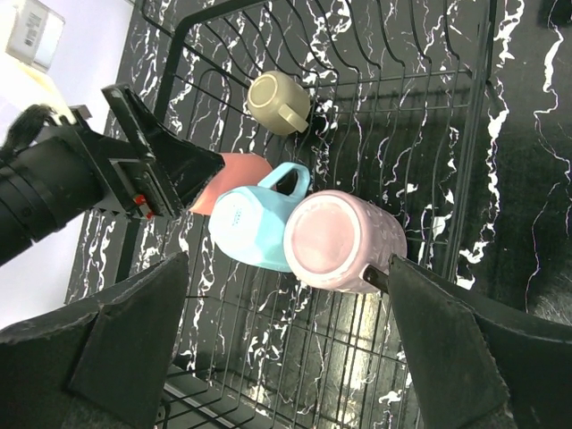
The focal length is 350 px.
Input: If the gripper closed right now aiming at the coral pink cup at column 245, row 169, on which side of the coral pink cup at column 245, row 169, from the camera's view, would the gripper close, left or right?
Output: right
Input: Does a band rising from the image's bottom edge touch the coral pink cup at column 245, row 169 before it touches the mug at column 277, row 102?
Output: yes
